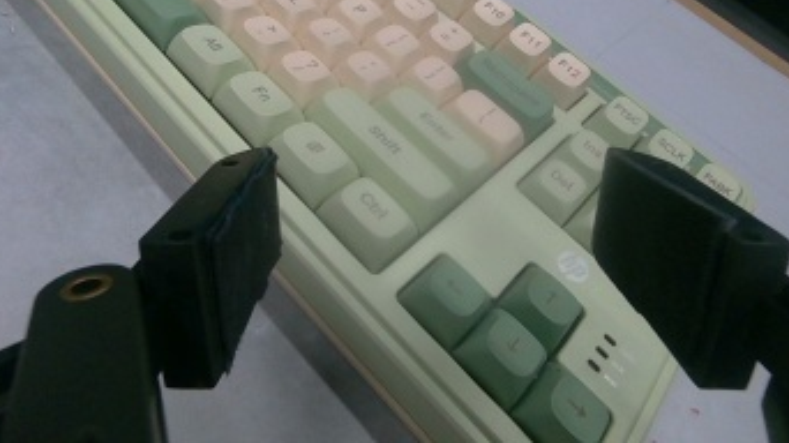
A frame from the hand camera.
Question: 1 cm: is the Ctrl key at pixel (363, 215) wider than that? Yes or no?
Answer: Yes.

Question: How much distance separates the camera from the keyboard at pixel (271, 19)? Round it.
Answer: 16 cm.

